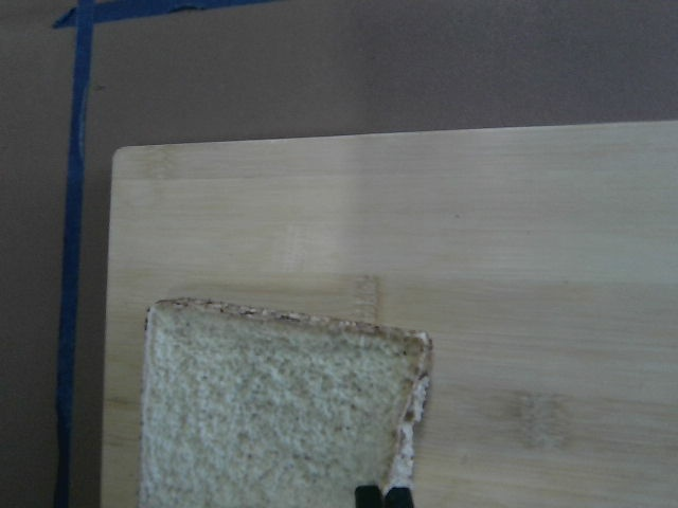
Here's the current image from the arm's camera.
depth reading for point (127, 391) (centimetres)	21.1
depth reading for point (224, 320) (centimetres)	17.4
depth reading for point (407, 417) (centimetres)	16.3
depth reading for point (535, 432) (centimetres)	16.9
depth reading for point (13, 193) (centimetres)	24.7
